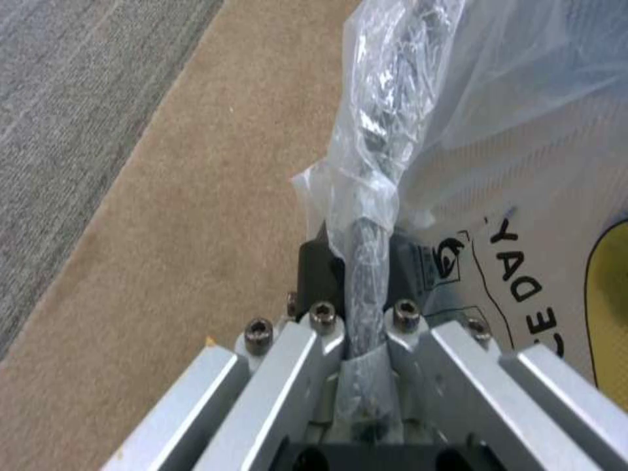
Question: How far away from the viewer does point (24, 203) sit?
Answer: It's 0.407 metres away.

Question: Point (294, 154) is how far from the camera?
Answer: About 0.502 metres from the camera.

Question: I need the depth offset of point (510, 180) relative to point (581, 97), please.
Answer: Around 0.034 metres deeper.

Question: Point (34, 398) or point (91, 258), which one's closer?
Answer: Point (34, 398) is in front.

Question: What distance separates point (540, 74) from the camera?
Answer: I'd say 0.181 metres.

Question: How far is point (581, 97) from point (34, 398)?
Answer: Close to 0.506 metres.

